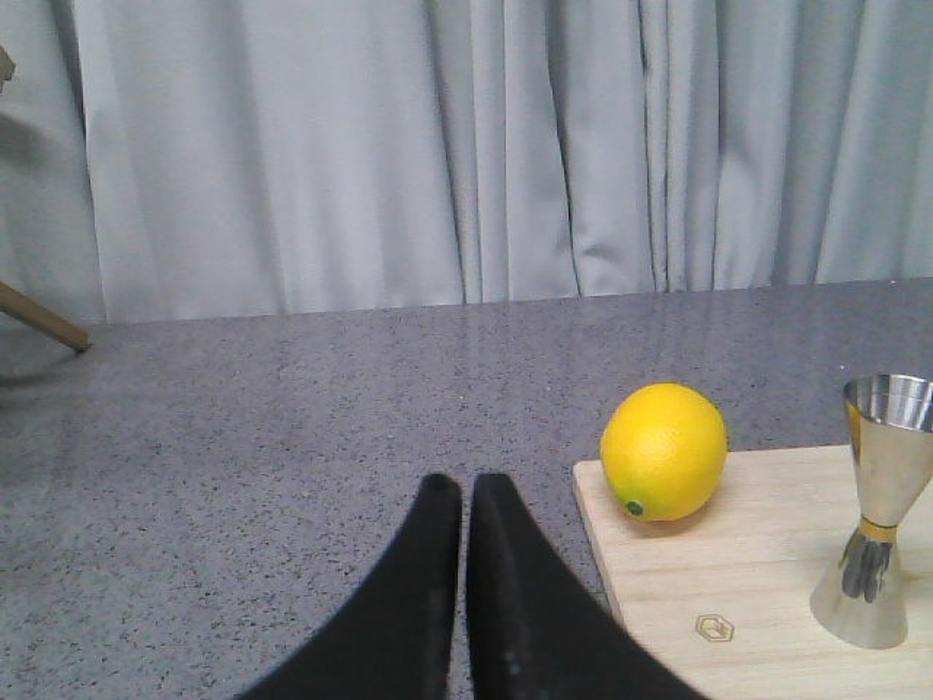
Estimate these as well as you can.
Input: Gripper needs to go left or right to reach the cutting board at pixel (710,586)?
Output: right
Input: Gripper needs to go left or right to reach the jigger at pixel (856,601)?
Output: right
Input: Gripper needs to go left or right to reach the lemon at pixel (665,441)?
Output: right
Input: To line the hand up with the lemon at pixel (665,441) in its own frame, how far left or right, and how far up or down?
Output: right 0.109 m and down 0.122 m
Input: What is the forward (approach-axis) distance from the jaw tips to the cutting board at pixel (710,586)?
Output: 0.192 m
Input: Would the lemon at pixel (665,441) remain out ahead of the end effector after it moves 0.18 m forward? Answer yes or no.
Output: yes
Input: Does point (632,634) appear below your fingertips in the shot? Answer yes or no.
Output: yes
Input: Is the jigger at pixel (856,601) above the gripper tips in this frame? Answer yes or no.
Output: no
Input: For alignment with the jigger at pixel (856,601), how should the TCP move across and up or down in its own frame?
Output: right 0.178 m and down 0.161 m
